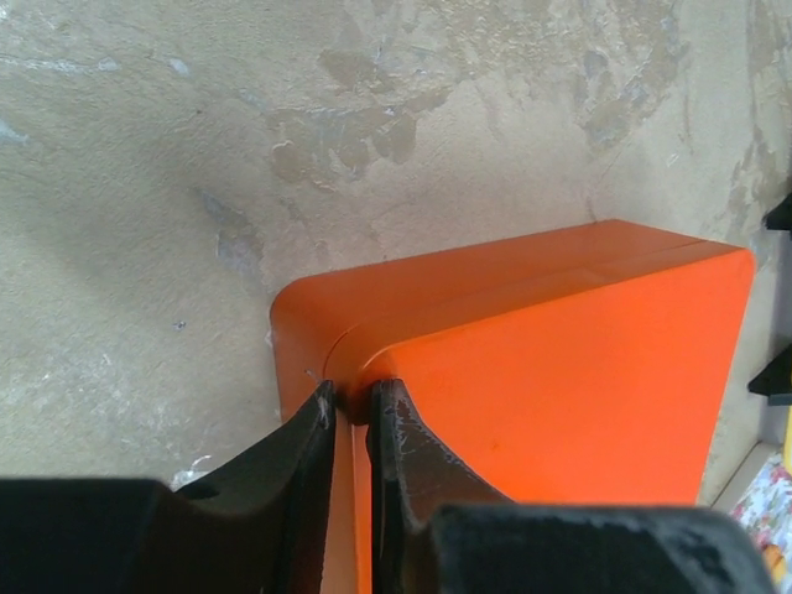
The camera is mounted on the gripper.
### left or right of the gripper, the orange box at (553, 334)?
right

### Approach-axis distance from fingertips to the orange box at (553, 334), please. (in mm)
26

